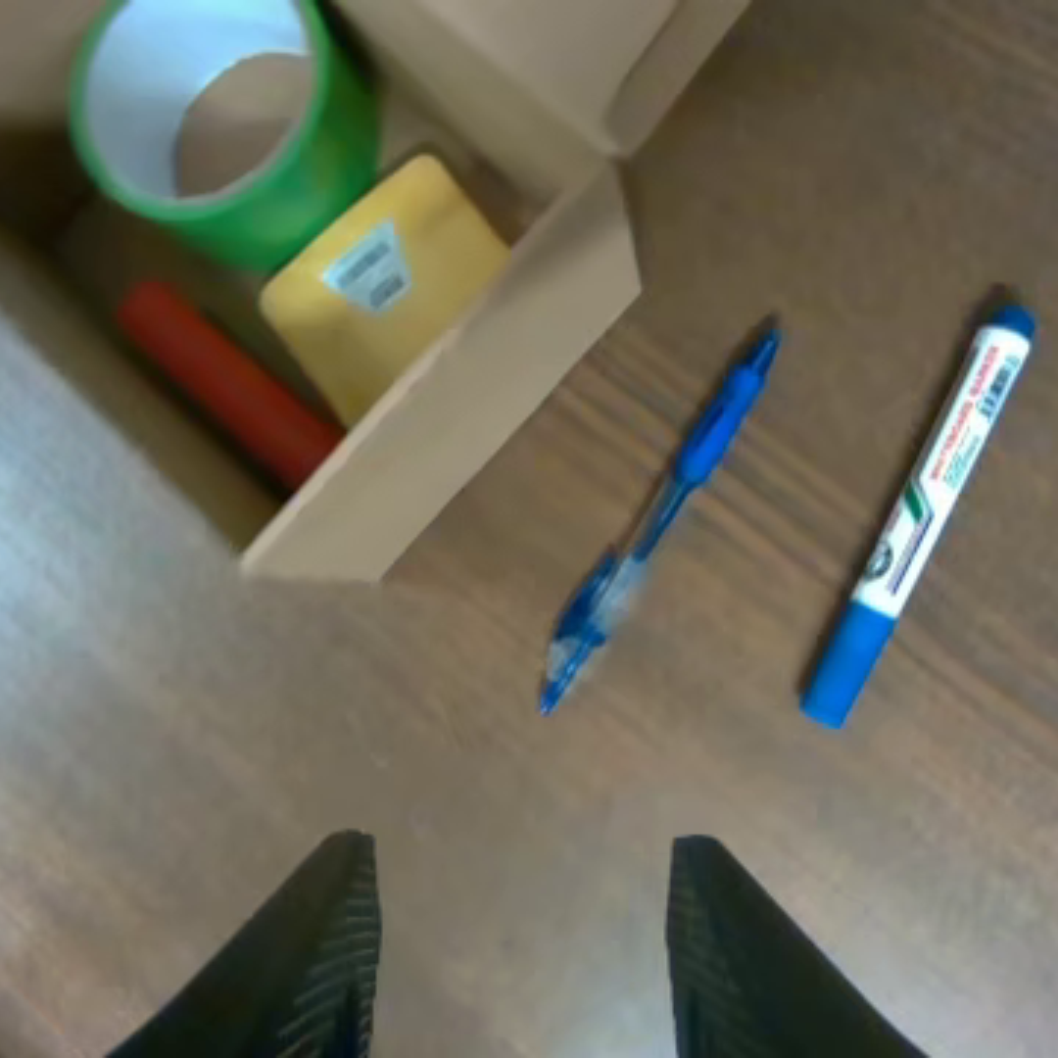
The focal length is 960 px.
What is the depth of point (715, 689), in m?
0.308
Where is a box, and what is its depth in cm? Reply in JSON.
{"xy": [530, 83], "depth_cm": 22.9}
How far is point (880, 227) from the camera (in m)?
0.310
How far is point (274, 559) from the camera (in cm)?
24.1
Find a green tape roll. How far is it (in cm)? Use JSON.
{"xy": [166, 45], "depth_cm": 32.8}
